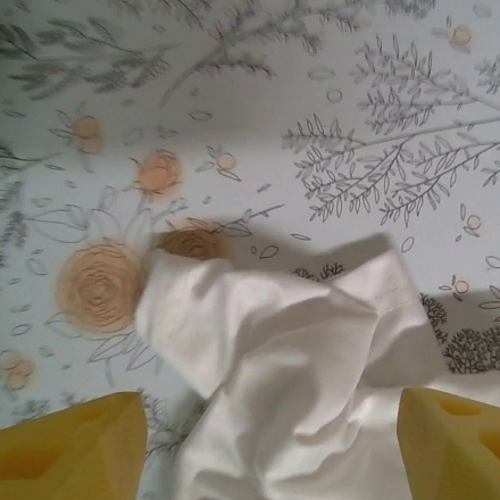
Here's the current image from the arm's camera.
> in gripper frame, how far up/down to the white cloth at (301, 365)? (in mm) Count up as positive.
-42
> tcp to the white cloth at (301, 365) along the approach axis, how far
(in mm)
63
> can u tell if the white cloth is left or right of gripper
right
